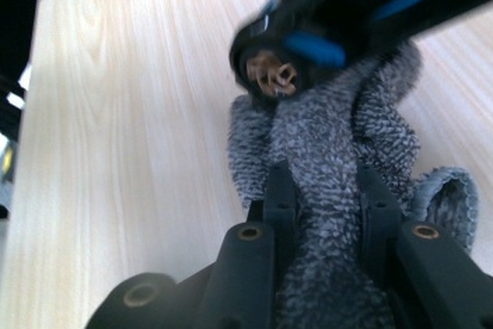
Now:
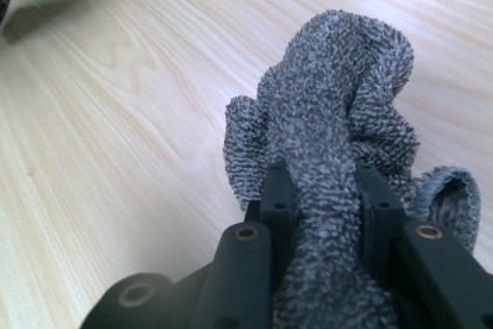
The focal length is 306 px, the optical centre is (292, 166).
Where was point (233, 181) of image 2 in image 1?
moved
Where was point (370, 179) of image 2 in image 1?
on the gripper
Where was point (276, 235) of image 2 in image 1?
on the gripper
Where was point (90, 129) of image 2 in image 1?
hidden
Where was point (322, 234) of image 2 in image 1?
moved
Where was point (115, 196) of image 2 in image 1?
out of view
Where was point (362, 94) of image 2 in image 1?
moved
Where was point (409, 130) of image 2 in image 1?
moved
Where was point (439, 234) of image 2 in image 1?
on the gripper
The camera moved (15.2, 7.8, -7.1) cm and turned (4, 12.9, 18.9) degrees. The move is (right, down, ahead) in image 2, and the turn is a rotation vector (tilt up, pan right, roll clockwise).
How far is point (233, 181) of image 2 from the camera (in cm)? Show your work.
In image 1: it moved, so can't triangulate
Depth ≈ 12.6 cm
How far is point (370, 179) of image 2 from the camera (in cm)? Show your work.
In image 1: it moves with the camera, so can't triangulate
Depth ≈ 9.0 cm
